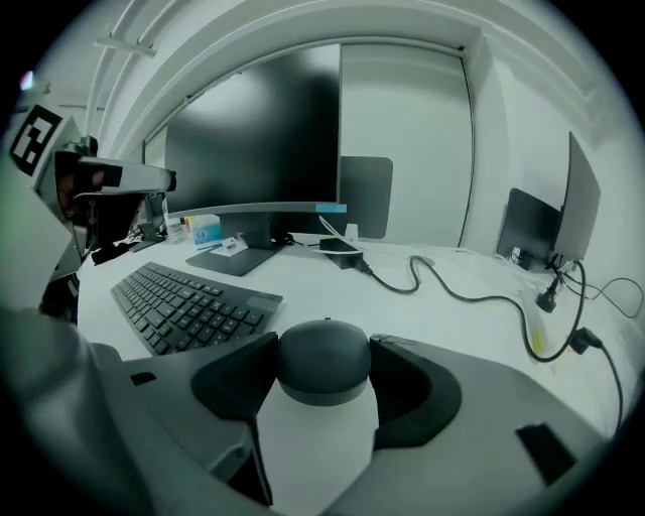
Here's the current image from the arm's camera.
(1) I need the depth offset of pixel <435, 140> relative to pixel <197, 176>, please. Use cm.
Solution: The range offset of pixel <435, 140> beyond pixel <197, 176> is 19.4 centimetres.
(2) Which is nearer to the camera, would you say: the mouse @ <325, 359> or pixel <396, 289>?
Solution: Of the two, the mouse @ <325, 359> and pixel <396, 289>, the one nearest the camera is the mouse @ <325, 359>.
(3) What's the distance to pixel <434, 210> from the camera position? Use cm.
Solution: The distance from the camera to pixel <434, 210> is 57.7 centimetres.
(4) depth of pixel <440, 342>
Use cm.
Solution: From the lens, pixel <440, 342> is about 13.2 centimetres away.
